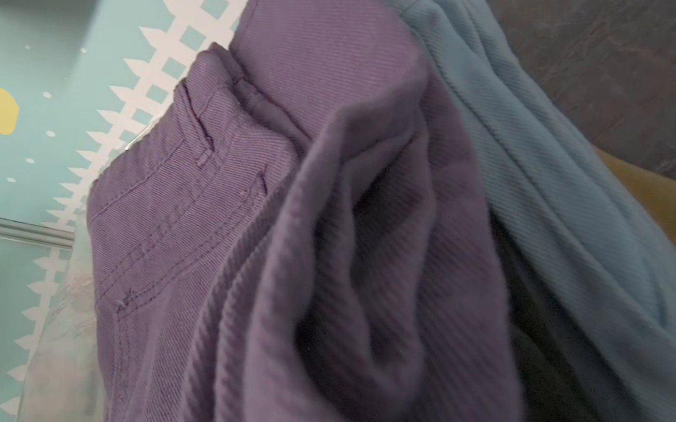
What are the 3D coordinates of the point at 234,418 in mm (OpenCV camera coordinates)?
(-20, 36, 62)

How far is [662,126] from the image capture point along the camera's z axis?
8.65 inches

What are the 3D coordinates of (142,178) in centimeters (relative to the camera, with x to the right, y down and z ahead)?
(-11.7, -1.8, 18.9)

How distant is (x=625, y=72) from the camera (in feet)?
0.773

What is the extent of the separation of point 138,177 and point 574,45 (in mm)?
286

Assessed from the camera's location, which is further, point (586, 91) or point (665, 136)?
point (586, 91)

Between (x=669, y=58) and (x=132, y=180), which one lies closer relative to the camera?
(x=132, y=180)

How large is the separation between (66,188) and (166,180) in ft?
2.302

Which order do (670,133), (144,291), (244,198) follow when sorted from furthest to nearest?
(670,133)
(144,291)
(244,198)

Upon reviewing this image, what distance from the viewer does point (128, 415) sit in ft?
0.541

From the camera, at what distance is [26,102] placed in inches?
19.33

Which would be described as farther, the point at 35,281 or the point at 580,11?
the point at 35,281

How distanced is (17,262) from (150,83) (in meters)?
0.577

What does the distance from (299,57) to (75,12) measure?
0.478 m

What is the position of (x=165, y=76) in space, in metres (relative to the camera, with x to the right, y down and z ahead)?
(-0.285, -0.207, 0.530)

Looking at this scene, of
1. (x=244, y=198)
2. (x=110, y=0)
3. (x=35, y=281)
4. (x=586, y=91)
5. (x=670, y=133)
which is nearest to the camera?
(x=244, y=198)

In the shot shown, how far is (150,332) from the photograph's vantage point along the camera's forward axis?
17.3 cm

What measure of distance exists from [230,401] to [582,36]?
11.43 inches

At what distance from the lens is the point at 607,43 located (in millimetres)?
245

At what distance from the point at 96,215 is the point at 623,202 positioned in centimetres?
25.8

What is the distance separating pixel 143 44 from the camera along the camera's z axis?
47.7 centimetres

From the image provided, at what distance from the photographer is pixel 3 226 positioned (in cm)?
69.0

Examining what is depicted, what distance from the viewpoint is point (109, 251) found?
0.196m
